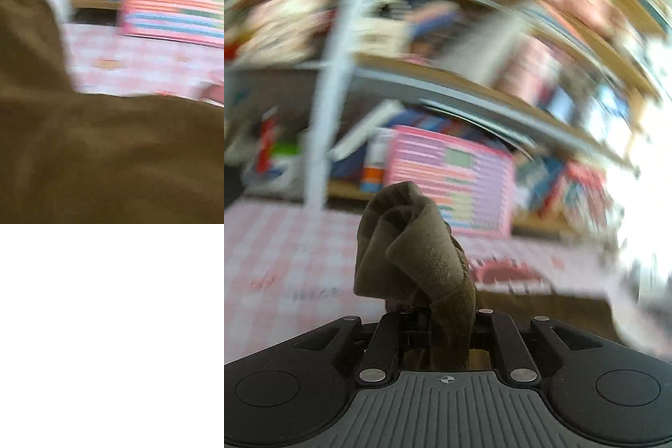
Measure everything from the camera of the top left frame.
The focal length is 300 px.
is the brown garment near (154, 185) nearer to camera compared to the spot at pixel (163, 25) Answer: Yes
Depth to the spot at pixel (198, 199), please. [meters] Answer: Approximately 0.197 meters.
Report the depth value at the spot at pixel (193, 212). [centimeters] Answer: Approximately 18.8 centimeters.
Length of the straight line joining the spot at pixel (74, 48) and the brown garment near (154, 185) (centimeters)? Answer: It's about 30.8 centimeters.
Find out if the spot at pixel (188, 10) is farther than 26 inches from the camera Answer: No
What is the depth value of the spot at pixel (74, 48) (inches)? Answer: About 18.1 inches from the camera.
